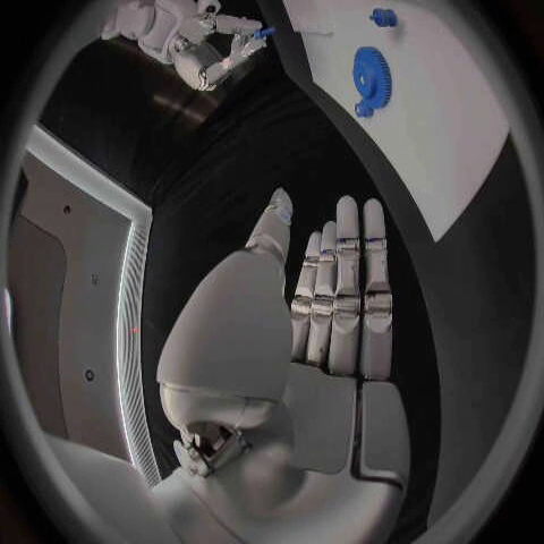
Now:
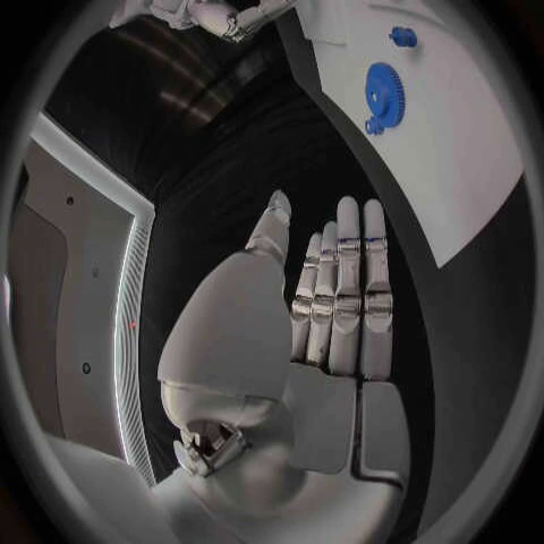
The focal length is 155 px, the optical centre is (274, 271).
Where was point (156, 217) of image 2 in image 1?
[154, 219]
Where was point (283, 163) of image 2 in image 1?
[279, 158]
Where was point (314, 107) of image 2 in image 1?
[307, 101]
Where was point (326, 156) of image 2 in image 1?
[321, 149]
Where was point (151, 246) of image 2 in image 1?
[149, 249]
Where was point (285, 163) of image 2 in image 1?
[280, 158]
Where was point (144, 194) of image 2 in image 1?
[141, 198]
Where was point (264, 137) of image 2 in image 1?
[259, 134]
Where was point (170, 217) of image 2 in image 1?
[168, 219]
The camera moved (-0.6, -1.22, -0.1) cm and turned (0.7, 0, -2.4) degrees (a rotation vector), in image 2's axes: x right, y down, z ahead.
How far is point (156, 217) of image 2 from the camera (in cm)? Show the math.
In image 1: (154, 219)
Lens distortion: too large to triangulate
Depth ≈ 142.2 cm
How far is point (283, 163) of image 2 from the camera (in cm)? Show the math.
In image 1: (279, 158)
Lens distortion: too large to triangulate
Depth ≈ 77.4 cm
